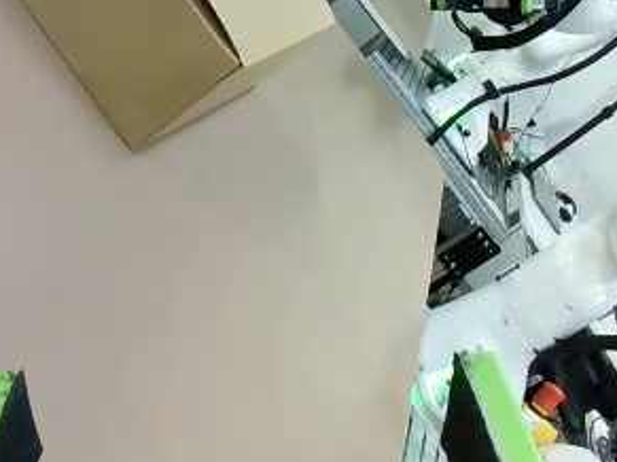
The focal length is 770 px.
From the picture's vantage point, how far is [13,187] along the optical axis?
328 mm

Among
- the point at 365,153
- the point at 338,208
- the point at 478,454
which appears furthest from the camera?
the point at 365,153

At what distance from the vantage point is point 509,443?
0.115 m

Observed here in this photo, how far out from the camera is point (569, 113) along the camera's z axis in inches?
123.73

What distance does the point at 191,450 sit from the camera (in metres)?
0.339

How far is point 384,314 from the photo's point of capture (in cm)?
61.0

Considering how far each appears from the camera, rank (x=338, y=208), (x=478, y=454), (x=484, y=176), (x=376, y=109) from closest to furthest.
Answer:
1. (x=478, y=454)
2. (x=338, y=208)
3. (x=376, y=109)
4. (x=484, y=176)

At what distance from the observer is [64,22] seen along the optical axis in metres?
0.408

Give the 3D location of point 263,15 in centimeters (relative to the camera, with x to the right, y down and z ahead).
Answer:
(-2.5, -12.7, 44.4)

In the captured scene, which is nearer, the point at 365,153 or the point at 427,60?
the point at 365,153

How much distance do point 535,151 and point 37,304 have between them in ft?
8.531

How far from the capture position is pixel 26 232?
32.1 centimetres

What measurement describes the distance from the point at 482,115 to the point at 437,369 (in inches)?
55.35

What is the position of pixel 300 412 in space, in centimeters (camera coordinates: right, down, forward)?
(-0.3, 10.3, 43.2)

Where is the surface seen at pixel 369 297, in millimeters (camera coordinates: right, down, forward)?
(49, 52, 600)

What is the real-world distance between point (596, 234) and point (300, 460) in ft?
1.984

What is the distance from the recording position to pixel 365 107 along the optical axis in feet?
2.859

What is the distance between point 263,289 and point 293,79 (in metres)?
0.311

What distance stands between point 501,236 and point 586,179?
1672 mm

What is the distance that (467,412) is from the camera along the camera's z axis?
5.13 inches

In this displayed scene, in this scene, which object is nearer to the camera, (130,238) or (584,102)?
(130,238)

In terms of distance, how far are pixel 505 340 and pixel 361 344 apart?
1.364ft

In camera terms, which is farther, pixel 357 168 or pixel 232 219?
pixel 357 168
